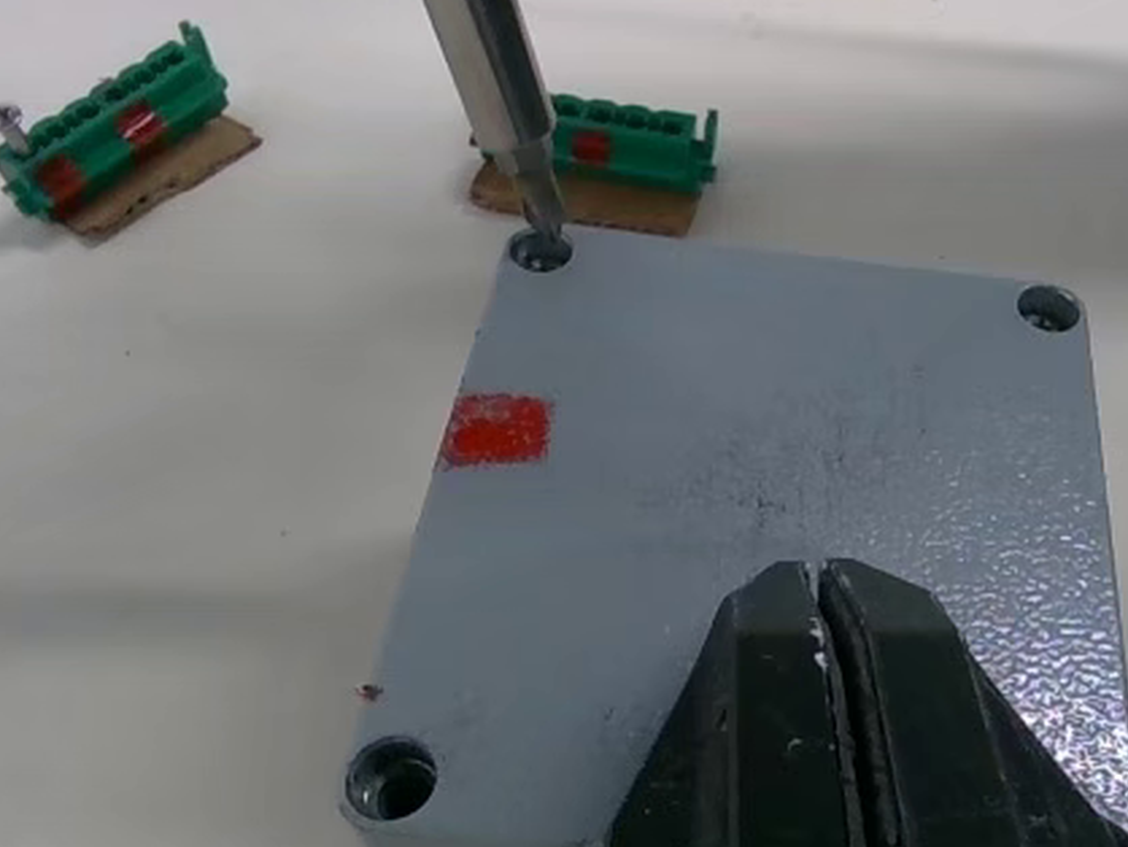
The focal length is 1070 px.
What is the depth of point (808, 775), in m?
0.066
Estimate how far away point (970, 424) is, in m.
0.115
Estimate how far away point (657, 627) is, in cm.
9.8
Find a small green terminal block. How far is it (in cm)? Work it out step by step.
Position in the image: (168, 95)
Opposite edges: (8, 194), (211, 61)
Size in the image = sqrt((211 - 8)^2 + (194 - 61)^2) = 243 px
Actual size: about 4.5 cm
Distance from the camera = focal length * actual size / size in the image = 1070 * 4.5 / 243 = 19.8 cm
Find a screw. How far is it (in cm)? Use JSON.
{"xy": [6, 125], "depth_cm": 17.7}
